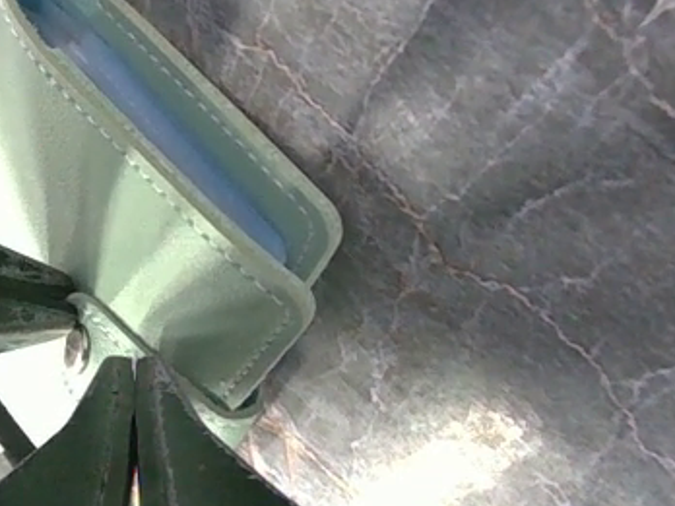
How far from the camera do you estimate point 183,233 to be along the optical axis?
0.127 m

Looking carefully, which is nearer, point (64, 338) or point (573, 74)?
point (573, 74)

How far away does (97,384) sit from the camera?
117mm

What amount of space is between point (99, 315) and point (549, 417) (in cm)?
7.4

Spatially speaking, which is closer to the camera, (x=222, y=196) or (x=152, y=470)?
(x=152, y=470)

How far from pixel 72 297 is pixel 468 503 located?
75 millimetres

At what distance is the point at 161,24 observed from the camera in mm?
133

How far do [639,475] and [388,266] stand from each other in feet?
0.135

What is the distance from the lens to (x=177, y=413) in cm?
10.7

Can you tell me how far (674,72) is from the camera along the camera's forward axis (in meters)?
0.093

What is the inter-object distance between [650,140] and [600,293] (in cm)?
2.0

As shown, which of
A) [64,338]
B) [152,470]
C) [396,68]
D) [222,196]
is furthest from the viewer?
[64,338]

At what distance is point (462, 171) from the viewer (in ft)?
0.367

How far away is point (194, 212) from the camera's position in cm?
12.3

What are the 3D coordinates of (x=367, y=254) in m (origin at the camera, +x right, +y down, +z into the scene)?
(0.004, 0.000, 0.127)

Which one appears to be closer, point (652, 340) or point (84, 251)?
point (652, 340)

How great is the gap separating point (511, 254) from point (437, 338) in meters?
0.019

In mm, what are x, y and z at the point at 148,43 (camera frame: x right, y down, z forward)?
(-30, -33, 130)

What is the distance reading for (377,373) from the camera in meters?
0.136

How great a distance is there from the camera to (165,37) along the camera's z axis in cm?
13.4

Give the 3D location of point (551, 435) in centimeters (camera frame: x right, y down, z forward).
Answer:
(2.8, 2.4, 12.1)

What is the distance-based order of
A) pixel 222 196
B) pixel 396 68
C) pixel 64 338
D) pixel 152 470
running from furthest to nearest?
pixel 64 338
pixel 222 196
pixel 396 68
pixel 152 470
